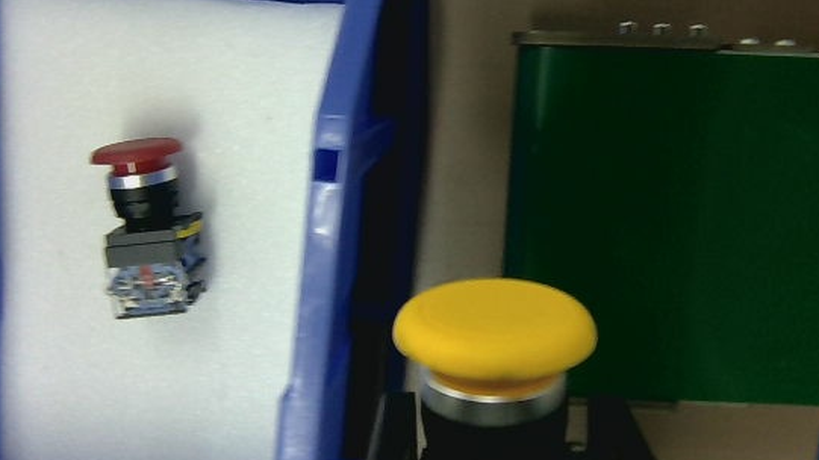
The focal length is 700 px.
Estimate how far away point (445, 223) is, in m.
0.369
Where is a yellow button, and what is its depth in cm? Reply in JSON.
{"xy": [489, 335], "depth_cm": 13.8}
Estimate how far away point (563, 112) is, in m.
0.289
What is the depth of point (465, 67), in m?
0.355
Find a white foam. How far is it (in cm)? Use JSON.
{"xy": [156, 407], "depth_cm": 35.7}
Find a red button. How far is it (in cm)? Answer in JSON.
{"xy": [132, 156], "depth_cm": 29.9}
